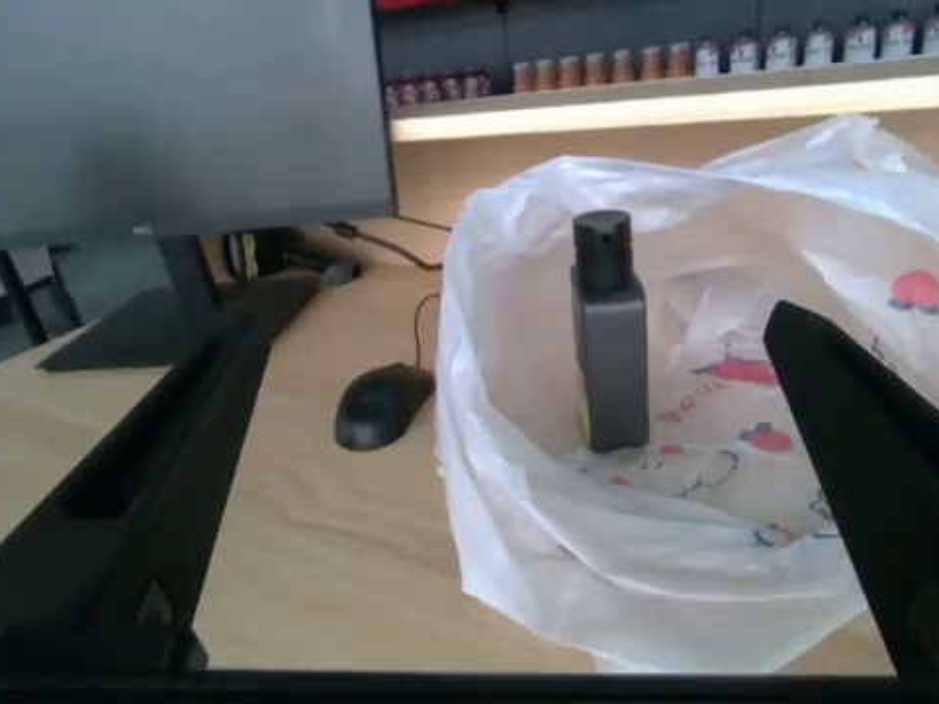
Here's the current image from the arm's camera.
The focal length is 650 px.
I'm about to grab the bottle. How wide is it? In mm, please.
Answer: 37 mm.
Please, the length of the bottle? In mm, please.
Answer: 138 mm.
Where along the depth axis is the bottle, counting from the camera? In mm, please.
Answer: 353 mm.
